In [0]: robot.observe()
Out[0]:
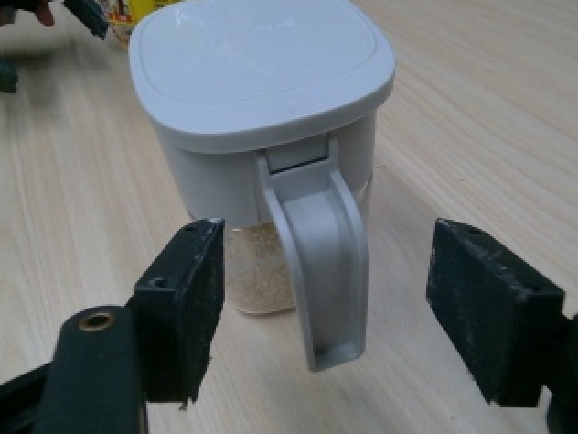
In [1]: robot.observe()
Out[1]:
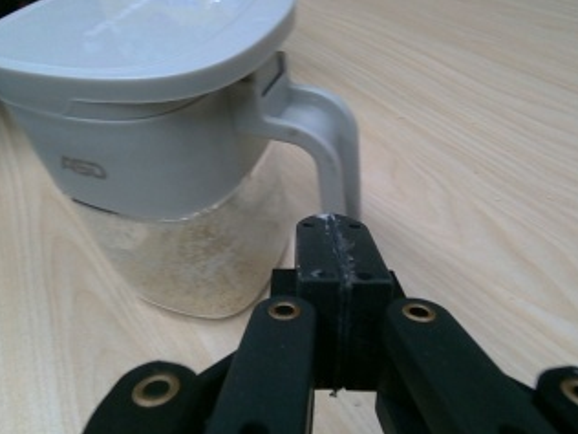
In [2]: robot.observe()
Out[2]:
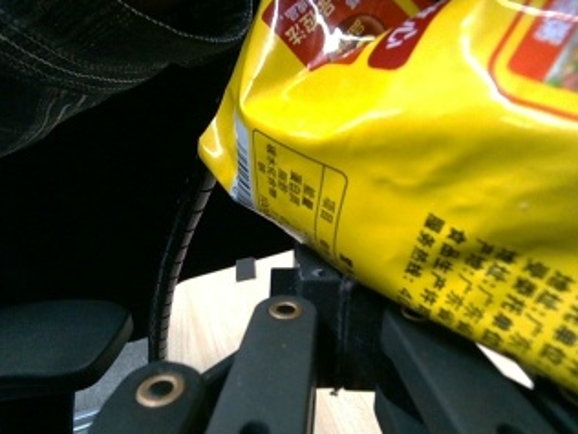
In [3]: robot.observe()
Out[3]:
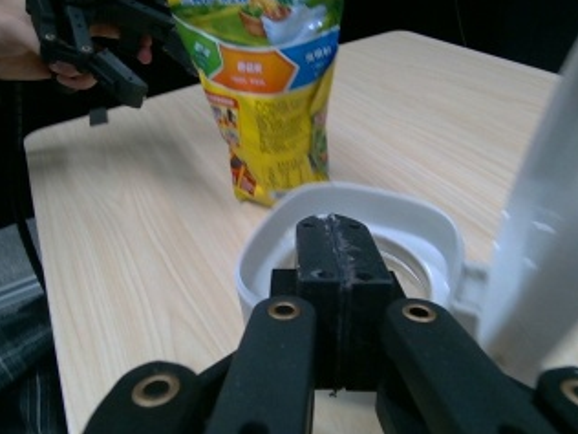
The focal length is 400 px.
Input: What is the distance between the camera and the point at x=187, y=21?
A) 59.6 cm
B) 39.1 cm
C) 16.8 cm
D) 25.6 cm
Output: D)
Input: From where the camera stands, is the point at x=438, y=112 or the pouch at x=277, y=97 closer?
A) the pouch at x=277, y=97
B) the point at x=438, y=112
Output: A)
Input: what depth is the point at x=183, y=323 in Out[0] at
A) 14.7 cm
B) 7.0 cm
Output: B)
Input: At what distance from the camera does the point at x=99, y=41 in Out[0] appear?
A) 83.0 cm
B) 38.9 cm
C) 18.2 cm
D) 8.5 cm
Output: B)
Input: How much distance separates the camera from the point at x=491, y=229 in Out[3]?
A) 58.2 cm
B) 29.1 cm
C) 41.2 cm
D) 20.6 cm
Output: B)
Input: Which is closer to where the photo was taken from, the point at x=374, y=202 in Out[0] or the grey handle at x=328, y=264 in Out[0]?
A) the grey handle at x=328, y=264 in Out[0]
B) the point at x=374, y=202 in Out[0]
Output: A)
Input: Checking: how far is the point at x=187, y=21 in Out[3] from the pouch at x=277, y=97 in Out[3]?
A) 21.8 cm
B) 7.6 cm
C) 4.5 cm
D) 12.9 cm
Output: B)
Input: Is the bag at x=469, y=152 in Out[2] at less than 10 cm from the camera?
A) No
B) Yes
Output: B)
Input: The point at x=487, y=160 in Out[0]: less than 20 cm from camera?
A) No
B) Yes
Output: A)
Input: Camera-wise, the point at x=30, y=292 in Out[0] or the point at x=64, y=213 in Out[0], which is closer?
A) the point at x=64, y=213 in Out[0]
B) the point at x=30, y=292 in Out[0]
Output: B)
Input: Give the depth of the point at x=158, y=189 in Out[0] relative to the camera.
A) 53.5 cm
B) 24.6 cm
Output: B)
